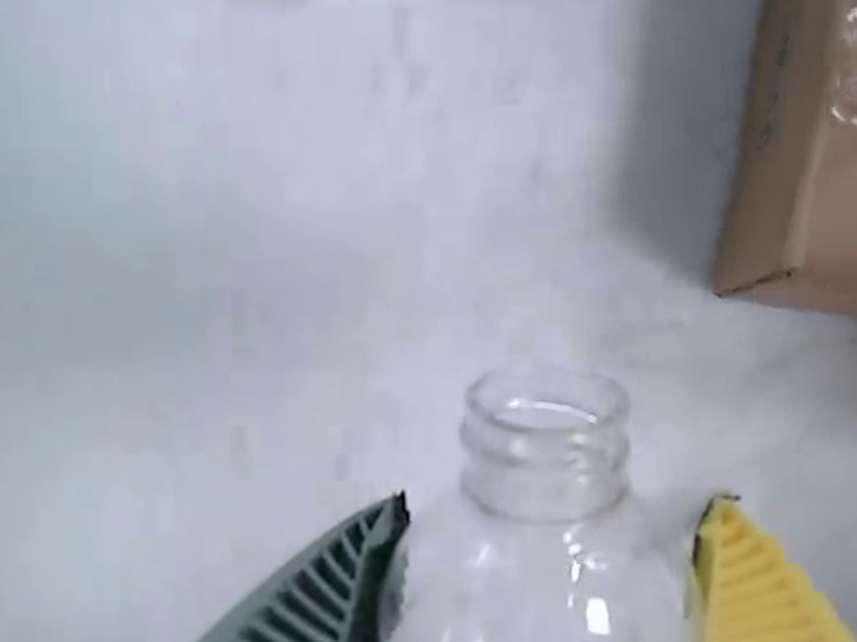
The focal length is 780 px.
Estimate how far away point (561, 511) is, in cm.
11.5
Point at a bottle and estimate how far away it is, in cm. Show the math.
Pixel: (539, 622)
Edge pixels: (385, 590), (693, 590)
Apparent span = 693 − 385 = 308 px
Actual span ≈ 4.4 cm
Depth = focal length × actual span / apparent span = 780 × 4.4 / 308 = 11.1 cm
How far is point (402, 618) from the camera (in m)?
0.111
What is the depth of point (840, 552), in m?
0.223
